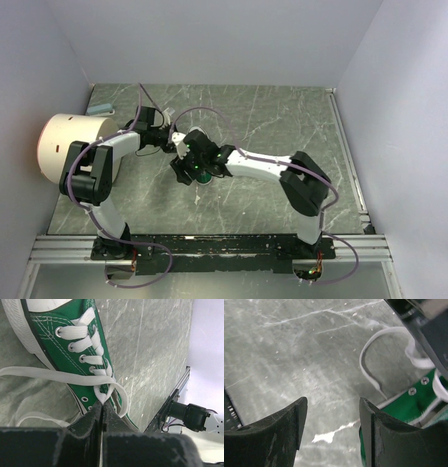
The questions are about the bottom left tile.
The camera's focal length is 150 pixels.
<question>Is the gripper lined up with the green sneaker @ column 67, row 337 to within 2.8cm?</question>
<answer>no</answer>
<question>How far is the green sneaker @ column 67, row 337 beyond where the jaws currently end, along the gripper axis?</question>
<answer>3cm.</answer>
